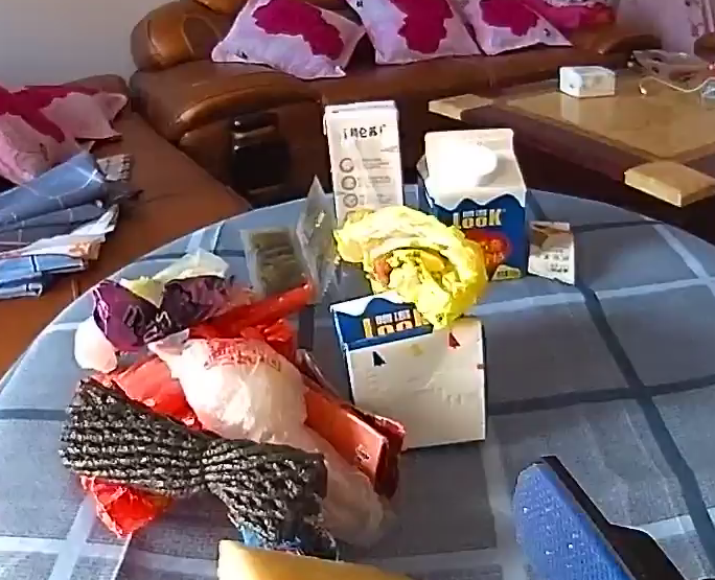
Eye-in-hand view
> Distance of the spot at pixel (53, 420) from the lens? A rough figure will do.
~14 inches
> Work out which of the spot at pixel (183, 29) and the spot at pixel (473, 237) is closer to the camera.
the spot at pixel (473, 237)
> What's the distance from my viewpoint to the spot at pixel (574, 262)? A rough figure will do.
~19 inches
